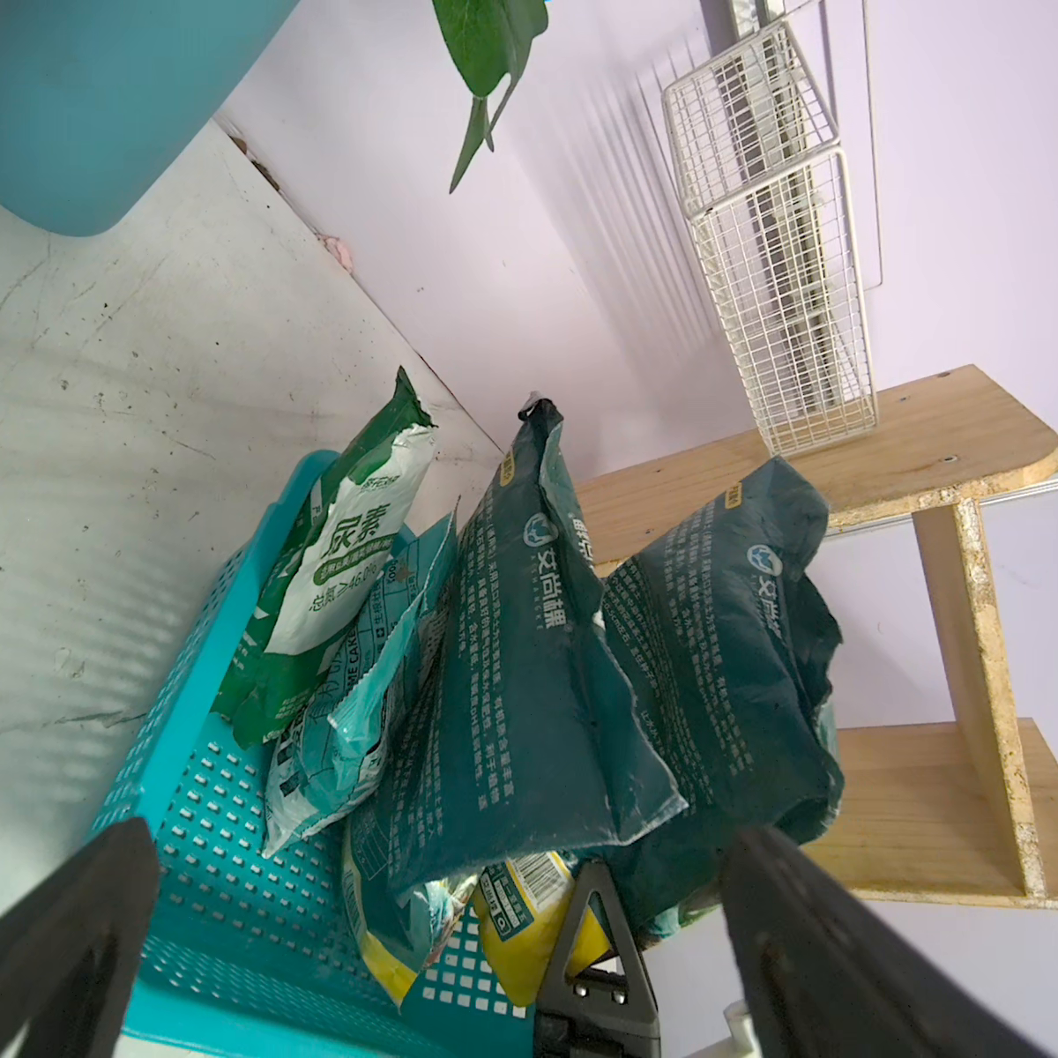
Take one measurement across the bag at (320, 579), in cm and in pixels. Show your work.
Real size ≈ 20.4 cm
Edges: (236, 738), (417, 397)
Size in the image = √((417 - 236)² + (738 - 397)²) = 386 px
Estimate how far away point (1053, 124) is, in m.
0.457
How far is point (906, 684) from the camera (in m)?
0.768
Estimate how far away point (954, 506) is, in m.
0.407
